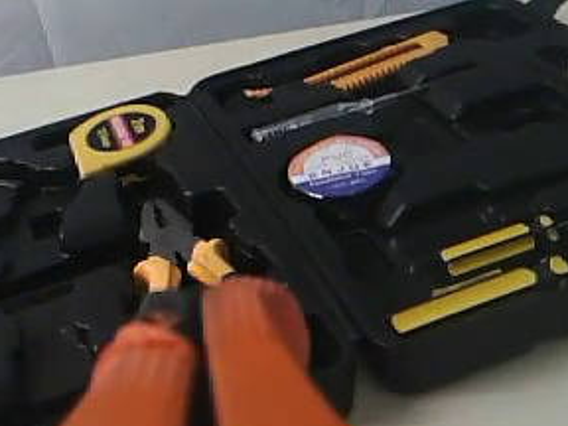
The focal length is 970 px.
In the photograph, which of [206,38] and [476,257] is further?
[206,38]

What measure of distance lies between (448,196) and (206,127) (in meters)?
0.15

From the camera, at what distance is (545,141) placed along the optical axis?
0.46 m

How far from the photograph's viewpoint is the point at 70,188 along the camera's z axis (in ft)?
1.67

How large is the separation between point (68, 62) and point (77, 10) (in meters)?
0.04

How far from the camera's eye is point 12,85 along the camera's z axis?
0.65 m

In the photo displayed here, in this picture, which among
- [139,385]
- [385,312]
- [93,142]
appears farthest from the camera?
[93,142]

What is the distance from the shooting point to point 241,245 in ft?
1.43

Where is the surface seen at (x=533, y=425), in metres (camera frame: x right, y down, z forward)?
(0.086, 0.072, 0.359)

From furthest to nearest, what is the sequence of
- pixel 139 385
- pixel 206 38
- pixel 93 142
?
pixel 206 38
pixel 93 142
pixel 139 385

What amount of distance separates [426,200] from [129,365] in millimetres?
347

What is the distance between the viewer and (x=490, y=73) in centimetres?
51.9

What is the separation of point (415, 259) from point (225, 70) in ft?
0.88

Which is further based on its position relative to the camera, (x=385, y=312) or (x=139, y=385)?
(x=385, y=312)

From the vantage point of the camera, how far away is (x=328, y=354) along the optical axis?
367 mm

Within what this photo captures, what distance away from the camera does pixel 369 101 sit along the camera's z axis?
527 mm

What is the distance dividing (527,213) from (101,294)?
185mm

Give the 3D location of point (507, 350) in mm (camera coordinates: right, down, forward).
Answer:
(83, 50, 380)

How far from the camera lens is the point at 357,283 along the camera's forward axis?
398mm

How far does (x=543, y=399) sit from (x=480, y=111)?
178mm

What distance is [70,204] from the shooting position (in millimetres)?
494

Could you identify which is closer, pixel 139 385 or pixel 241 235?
pixel 139 385

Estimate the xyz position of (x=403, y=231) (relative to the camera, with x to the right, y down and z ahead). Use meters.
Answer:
(0.051, 0.008, 0.429)
